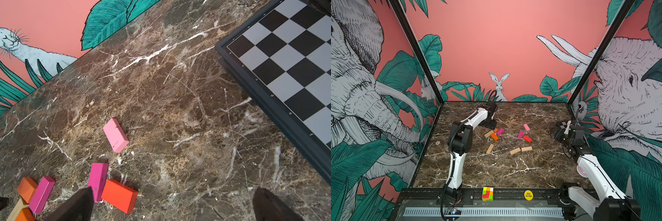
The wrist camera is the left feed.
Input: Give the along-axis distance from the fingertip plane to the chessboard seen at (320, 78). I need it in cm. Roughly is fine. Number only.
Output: 12
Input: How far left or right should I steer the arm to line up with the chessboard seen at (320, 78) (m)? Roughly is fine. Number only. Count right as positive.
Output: 0.17
